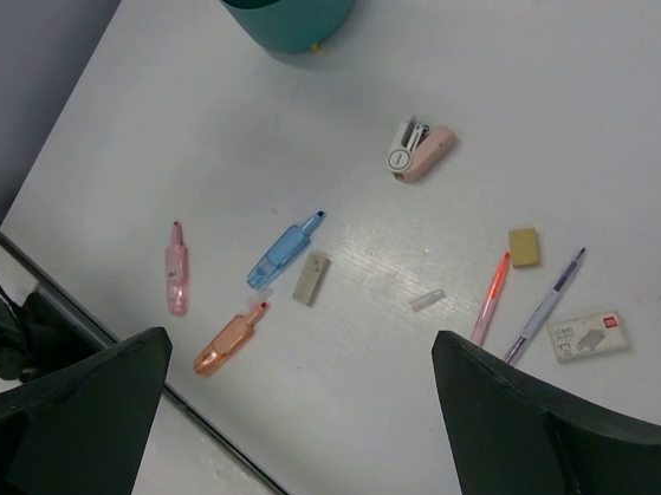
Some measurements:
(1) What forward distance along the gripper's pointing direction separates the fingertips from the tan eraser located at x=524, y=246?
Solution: about 207 mm
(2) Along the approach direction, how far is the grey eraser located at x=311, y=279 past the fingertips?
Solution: about 232 mm
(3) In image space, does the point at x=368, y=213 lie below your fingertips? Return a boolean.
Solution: false
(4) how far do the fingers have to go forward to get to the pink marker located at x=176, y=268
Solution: about 287 mm
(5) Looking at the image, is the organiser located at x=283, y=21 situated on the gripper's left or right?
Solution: left
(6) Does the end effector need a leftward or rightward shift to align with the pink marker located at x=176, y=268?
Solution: left
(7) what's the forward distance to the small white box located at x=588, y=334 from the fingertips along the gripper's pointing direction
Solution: about 127 mm
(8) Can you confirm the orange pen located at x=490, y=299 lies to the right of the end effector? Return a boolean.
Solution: true
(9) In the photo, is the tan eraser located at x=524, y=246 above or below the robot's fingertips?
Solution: above
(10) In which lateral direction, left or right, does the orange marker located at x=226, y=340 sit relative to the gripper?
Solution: left
